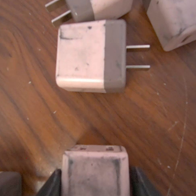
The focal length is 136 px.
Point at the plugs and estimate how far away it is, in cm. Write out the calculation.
Pixel: (90, 56)
Edges: (56, 55), (125, 56)
Size in pixels = √((125 - 56)² + (56 - 55)²) = 69 px
Physical size ≈ 4.5 cm
Distance = focal length × physical size / size in pixels = 136 × 4.5 / 69 = 8.9 cm
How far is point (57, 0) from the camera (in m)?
0.11
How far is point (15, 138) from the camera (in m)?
0.12
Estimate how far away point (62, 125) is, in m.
0.11
